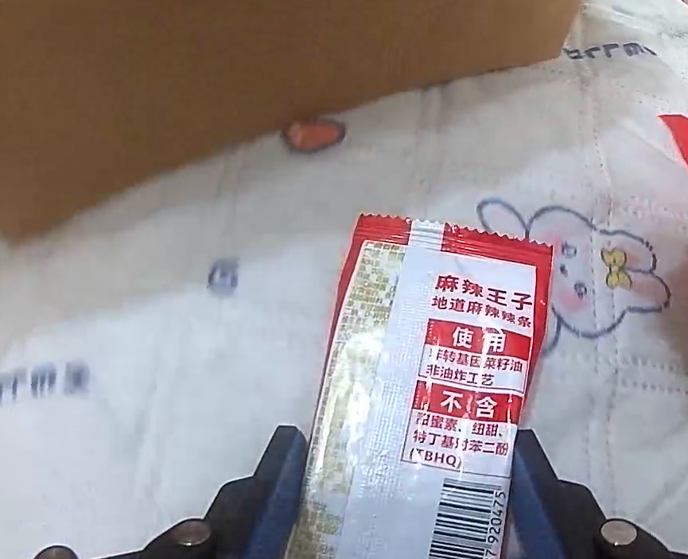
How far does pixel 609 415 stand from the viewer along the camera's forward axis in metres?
0.12

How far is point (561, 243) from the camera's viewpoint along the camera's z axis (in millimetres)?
147

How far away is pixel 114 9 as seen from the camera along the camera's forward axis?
0.302 ft

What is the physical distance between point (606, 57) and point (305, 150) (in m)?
0.15

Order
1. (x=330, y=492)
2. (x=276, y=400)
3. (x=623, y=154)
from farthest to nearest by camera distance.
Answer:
(x=623, y=154) → (x=276, y=400) → (x=330, y=492)

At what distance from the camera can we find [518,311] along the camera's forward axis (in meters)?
0.12

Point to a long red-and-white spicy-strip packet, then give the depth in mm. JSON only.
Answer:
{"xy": [414, 450], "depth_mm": 111}

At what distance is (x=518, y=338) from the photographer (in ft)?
0.40

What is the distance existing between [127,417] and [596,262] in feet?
0.50

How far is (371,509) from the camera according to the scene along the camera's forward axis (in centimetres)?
10.6

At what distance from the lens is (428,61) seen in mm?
159

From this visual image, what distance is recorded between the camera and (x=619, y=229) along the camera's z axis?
14.9 cm

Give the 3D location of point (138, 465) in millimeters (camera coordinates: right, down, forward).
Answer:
(-59, 51, 122)

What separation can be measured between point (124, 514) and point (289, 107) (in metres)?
0.13

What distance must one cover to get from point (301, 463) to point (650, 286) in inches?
4.89

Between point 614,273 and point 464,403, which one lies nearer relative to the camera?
point 464,403

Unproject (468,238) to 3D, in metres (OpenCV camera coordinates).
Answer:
(0.035, -0.012, 0.135)

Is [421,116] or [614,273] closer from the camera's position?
[614,273]
